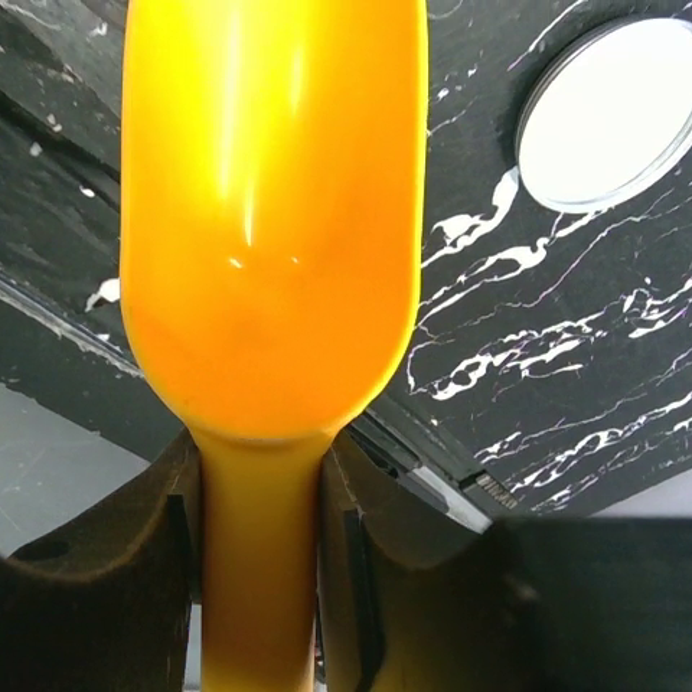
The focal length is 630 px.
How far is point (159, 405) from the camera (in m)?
0.358
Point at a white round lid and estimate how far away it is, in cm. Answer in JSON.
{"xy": [620, 101], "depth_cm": 26.6}
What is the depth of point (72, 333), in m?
0.310
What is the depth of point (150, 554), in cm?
7.4
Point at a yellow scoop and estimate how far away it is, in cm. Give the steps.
Position in the image: (277, 97)
Endpoints: (132, 343), (404, 347)
Apparent size = √((404 − 132)² + (347 − 343)²) = 272 px
Actual size ≈ 5.3 cm
Distance from the camera = focal length × actual size ÷ apparent size = 630 × 5.3 ÷ 272 = 12.3 cm
